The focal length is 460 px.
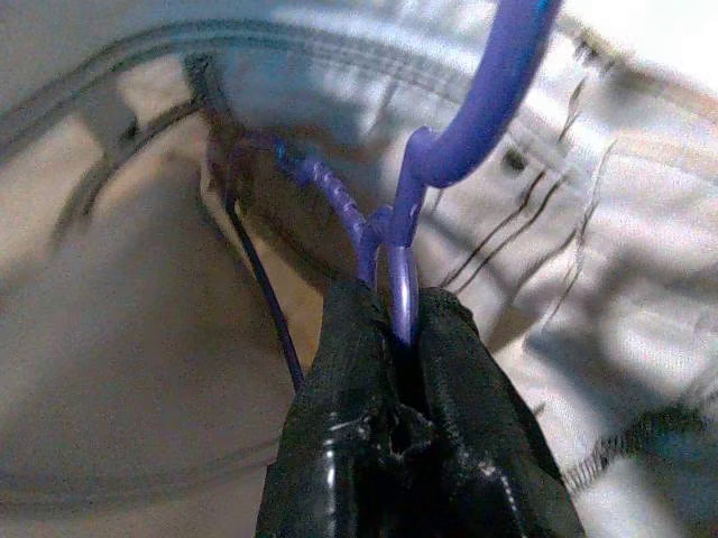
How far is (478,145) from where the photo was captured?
2.45 inches

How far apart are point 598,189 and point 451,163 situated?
103 mm

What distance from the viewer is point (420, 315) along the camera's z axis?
80 mm

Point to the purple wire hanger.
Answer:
[448, 147]

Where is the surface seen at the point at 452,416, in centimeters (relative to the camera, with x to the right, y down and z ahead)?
(1.3, 2.0, 6.1)

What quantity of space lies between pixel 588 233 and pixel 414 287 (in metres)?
0.10

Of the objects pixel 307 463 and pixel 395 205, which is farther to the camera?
pixel 395 205

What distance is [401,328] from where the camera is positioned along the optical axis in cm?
7.7

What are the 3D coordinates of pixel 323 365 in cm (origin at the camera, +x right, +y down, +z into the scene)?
(-0.5, 1.5, 6.7)

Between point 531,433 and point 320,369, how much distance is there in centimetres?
3.1

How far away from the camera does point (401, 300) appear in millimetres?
79

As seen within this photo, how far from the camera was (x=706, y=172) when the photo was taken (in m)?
0.12

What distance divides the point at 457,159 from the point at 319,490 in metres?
0.05

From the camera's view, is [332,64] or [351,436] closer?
[351,436]

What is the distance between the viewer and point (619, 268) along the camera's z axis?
0.15 metres

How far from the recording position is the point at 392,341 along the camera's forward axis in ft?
0.25

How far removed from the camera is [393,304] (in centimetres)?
8.1

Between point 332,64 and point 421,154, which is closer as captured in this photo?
point 421,154
